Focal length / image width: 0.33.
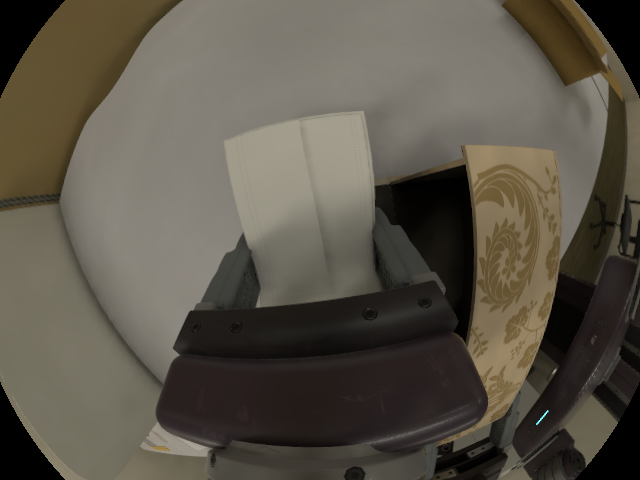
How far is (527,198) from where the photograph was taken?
6.6 centimetres

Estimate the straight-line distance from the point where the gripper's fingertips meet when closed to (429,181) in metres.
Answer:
0.129

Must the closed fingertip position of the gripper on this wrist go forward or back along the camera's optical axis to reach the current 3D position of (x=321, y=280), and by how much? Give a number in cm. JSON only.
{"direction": "back", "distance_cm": 2.5}

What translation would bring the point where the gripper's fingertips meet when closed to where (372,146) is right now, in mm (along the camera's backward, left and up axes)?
(-31, -55, 85)

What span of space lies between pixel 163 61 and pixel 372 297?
39.7 centimetres

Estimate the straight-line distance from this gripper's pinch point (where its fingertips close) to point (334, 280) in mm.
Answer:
40

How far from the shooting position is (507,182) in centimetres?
6.6

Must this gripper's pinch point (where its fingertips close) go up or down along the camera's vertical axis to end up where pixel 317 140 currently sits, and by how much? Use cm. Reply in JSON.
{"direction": "up", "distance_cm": 5.4}

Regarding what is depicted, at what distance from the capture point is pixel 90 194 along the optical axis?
214 millimetres

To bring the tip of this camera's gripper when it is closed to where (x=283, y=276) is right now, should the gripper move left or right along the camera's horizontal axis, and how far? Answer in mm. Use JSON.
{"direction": "left", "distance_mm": 18}

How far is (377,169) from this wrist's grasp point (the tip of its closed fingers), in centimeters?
9.4

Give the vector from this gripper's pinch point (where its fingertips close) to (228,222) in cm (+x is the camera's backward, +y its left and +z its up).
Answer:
(-5.2, 9.1, 1.4)

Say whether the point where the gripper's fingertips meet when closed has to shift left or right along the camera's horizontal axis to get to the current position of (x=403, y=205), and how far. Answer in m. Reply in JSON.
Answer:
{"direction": "right", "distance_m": 0.085}

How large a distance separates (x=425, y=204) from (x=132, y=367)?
0.561 metres

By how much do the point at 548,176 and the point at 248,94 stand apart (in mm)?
264

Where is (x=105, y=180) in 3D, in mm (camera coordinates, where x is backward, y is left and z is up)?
(-207, 352, 98)

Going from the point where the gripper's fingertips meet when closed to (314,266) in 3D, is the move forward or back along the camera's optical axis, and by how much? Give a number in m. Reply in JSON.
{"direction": "back", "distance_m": 0.027}

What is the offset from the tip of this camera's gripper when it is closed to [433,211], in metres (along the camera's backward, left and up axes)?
(-0.035, -0.118, 0.024)

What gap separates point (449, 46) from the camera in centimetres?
15.0

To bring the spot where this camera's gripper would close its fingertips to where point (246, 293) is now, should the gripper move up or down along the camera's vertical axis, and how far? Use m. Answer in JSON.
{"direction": "down", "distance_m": 0.035}
